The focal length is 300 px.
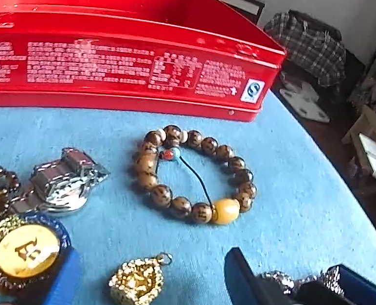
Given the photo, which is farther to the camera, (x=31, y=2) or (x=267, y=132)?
(x=31, y=2)

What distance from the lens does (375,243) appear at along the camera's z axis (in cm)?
18.6

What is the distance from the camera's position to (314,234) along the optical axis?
17.3 cm

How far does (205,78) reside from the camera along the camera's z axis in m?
0.208

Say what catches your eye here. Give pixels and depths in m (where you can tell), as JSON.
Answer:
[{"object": "little gold pendant", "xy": [135, 283], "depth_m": 0.108}, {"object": "wooden bead bracelet", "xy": [194, 174]}]

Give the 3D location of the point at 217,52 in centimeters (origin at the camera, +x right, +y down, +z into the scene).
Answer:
(2.1, -6.8, 19.6)

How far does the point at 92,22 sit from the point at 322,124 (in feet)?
5.801

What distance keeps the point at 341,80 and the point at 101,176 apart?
88.66 inches

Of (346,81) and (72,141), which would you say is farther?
(346,81)

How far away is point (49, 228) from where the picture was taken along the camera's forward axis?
11.3 centimetres

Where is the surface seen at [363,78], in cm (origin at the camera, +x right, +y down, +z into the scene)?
(131.4, -58.0, 191.6)

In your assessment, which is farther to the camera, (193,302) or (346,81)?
(346,81)

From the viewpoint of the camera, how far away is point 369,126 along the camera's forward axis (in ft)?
4.524

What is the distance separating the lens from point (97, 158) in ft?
0.537

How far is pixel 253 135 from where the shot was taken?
23.7 cm

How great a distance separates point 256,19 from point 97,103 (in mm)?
1895

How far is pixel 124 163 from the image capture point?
0.550ft

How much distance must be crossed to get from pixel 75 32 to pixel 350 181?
1.107 meters
